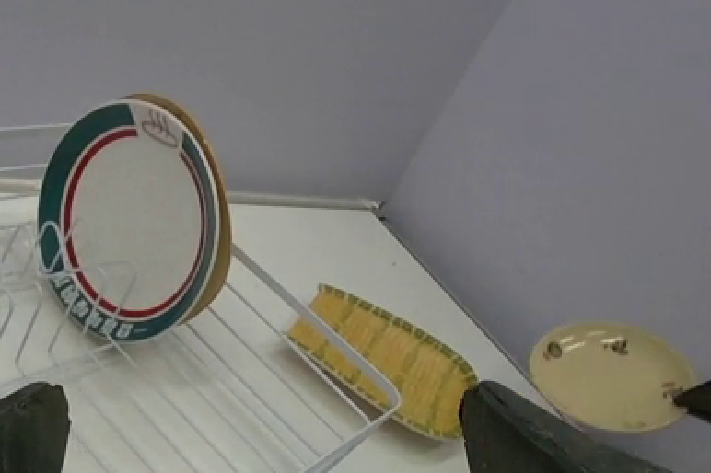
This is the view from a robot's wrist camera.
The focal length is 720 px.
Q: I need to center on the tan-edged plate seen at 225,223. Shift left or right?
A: Left.
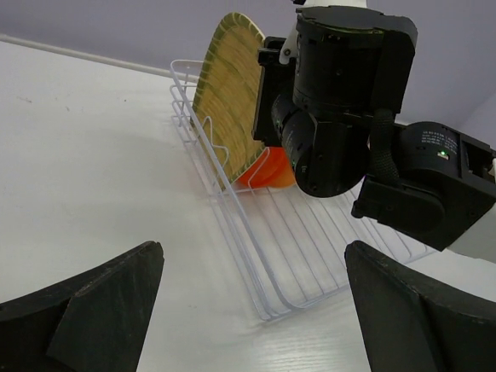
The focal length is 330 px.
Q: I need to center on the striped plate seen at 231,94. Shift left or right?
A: Left.
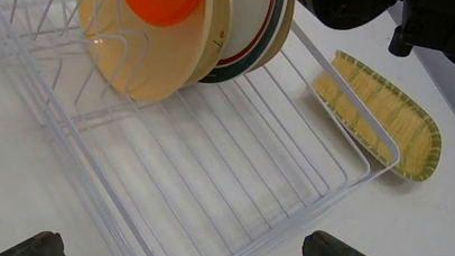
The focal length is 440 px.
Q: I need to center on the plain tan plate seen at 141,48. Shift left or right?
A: Left.
